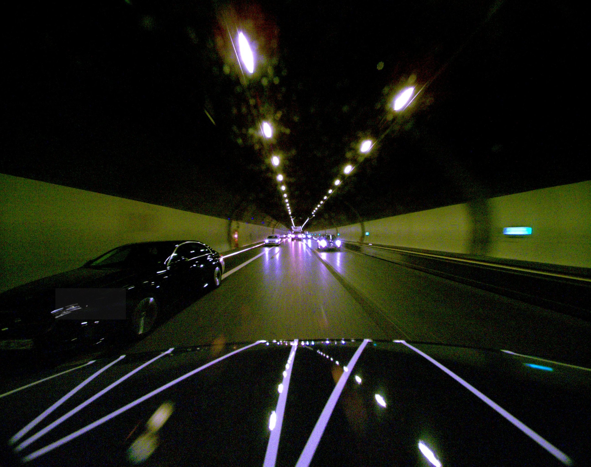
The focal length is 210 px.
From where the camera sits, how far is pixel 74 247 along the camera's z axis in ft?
20.8

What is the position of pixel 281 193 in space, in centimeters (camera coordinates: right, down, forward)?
(-202, -588, 2852)

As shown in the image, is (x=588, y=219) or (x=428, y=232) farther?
(x=428, y=232)

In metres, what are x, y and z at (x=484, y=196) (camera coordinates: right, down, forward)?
(9.67, -2.04, 10.70)

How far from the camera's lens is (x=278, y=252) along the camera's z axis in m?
17.9

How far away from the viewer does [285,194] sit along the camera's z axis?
101 ft

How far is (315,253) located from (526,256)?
35.9 ft

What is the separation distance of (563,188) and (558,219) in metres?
1.22

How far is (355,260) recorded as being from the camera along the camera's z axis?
11.9 meters

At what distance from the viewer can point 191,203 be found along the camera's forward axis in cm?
1266

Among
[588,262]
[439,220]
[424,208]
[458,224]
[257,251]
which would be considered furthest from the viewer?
[257,251]

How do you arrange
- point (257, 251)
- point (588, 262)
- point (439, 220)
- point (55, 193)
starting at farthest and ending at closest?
point (257, 251) → point (439, 220) → point (588, 262) → point (55, 193)

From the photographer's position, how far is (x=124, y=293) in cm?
308

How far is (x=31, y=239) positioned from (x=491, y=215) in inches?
693

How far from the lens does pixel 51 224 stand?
579 cm

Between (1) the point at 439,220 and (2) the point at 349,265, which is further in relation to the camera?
(1) the point at 439,220

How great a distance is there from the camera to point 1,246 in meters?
4.77

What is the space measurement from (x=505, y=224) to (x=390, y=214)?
459 inches

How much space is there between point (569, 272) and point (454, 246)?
6303mm

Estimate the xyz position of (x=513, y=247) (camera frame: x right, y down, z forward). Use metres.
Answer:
(9.95, 0.53, 9.52)

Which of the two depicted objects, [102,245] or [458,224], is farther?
[458,224]

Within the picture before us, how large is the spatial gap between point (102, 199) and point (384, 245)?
71.0 ft

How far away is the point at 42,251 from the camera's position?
556 centimetres
